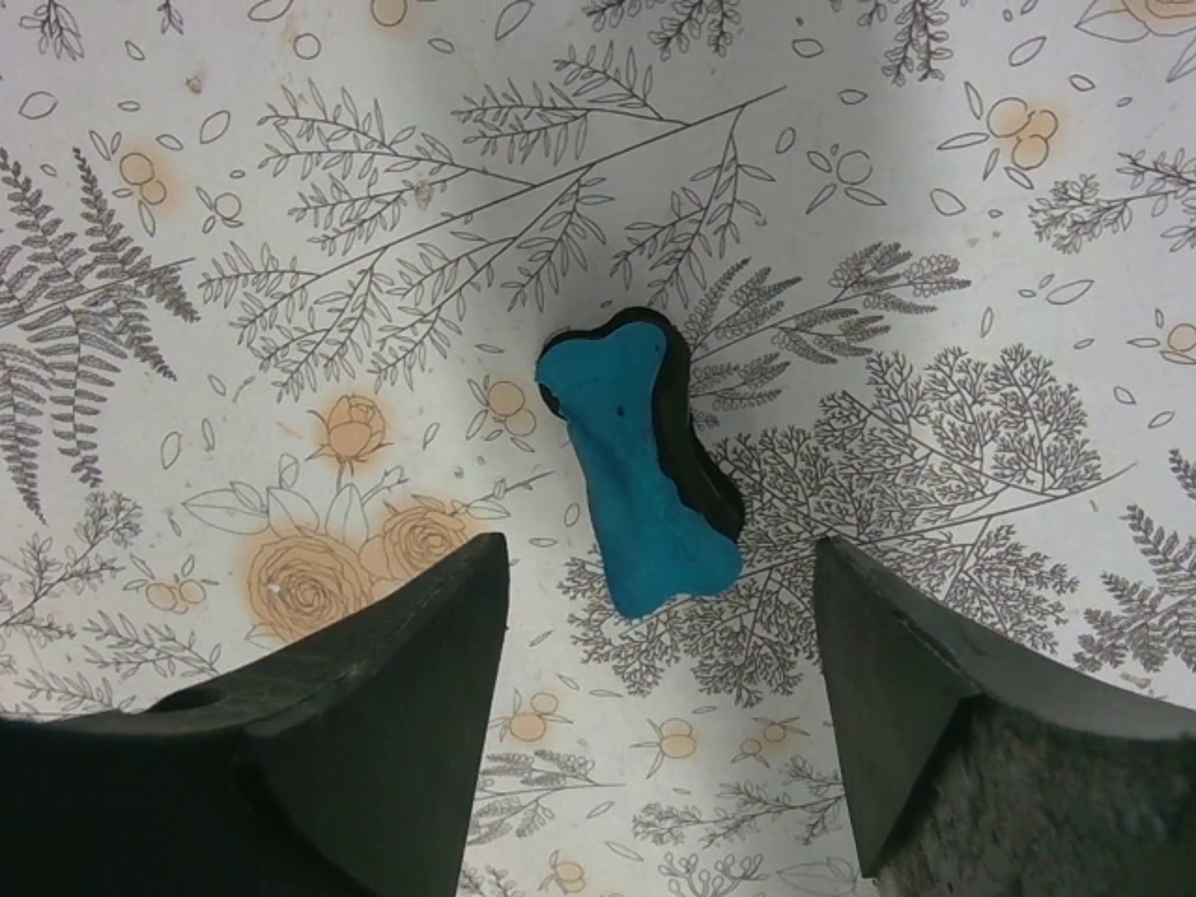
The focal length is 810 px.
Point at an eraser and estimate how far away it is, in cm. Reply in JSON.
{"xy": [640, 468], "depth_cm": 19.7}
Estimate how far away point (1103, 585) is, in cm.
22.6
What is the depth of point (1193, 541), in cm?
22.0
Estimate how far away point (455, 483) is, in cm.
22.7
